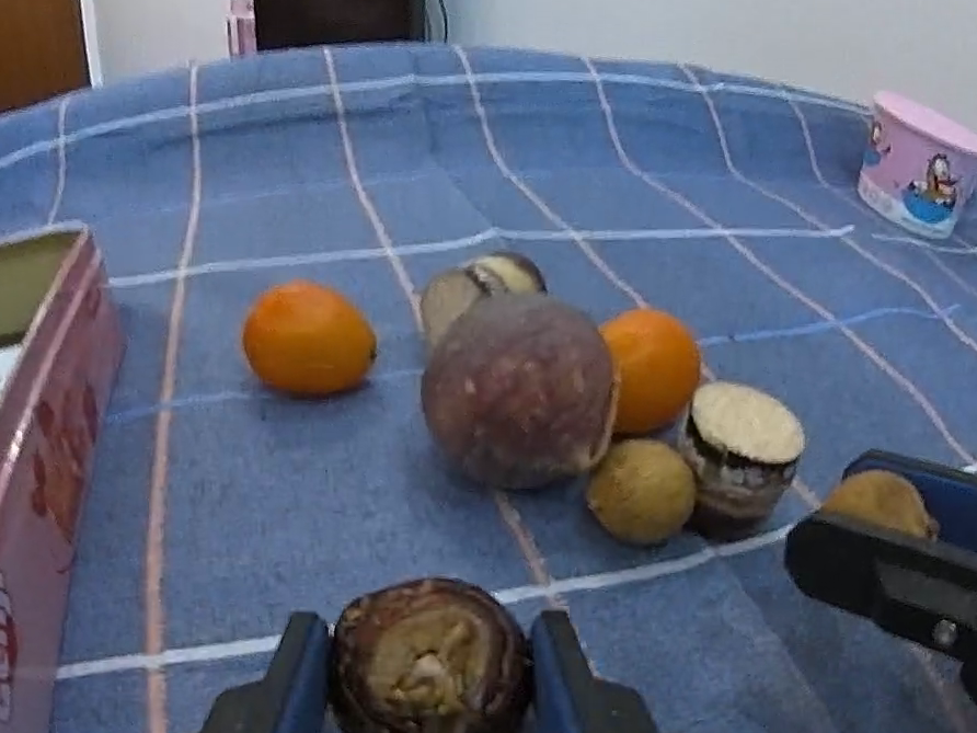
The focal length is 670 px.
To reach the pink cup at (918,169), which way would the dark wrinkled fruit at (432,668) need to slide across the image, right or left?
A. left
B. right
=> B.
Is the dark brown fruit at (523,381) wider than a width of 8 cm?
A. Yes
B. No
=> B.
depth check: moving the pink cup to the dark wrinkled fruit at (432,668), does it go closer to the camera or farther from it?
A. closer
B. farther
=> A.
